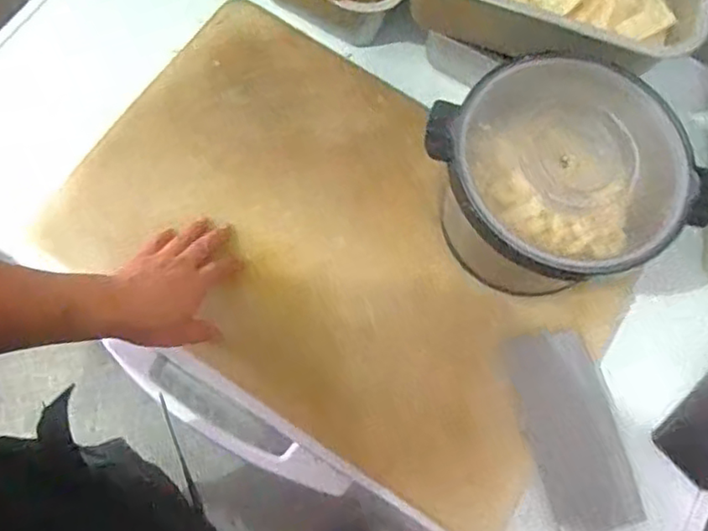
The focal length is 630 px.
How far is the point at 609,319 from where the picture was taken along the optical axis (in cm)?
69.2

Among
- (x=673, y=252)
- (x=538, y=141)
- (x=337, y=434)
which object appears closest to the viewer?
(x=538, y=141)

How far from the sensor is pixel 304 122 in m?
0.739

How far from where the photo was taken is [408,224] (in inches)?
28.05

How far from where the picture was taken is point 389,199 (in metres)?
0.720

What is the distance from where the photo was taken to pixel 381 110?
0.756 metres

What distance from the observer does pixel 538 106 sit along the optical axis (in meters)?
0.592

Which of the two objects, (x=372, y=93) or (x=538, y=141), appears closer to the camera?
(x=538, y=141)

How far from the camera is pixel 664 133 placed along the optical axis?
570 millimetres

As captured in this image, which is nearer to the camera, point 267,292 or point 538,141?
point 538,141

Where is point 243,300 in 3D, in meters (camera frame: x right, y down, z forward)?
(-0.118, 0.038, 0.669)

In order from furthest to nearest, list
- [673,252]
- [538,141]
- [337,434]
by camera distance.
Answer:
[673,252] > [337,434] > [538,141]

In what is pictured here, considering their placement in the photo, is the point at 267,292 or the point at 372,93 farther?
the point at 372,93

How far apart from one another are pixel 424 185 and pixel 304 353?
0.770ft

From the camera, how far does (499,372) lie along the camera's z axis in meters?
0.676

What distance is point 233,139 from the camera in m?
0.728

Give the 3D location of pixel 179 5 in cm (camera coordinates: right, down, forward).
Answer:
(-22.2, -32.9, 79.3)

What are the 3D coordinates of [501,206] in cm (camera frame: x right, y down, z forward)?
(14.4, -5.8, 62.1)

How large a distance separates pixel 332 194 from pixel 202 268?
0.173 m

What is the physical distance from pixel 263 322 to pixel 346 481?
18.8 cm

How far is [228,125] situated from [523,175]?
13.44 inches

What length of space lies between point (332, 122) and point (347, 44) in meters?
0.121

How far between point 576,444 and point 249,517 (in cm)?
85.5
